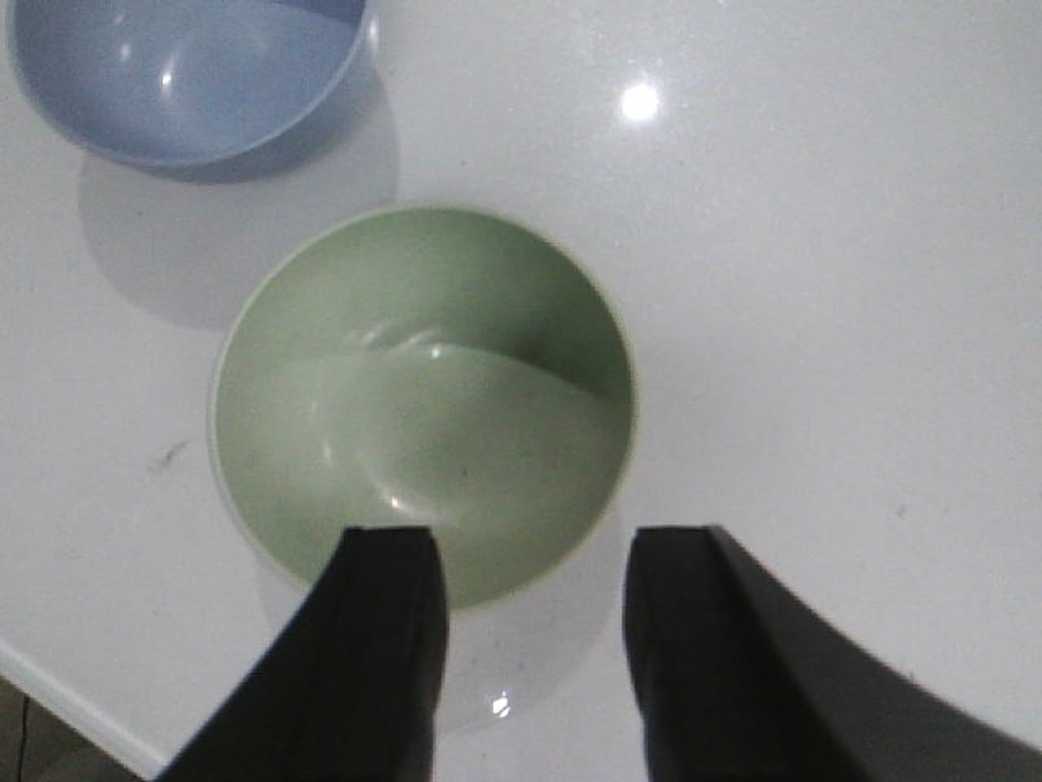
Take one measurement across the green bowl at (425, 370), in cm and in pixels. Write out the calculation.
True size ≈ 12.8 cm
Opposite edges: (218, 368), (629, 436)
Size in pixels = sqrt((629 - 218)^2 + (436 - 368)^2) = 417 px
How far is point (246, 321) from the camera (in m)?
0.254
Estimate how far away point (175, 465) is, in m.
0.309
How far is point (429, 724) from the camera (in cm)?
8.9
